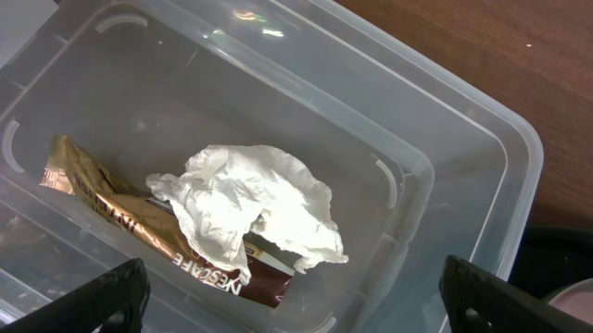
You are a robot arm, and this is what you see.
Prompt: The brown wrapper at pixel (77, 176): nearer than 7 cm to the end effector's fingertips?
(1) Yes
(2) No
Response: 2

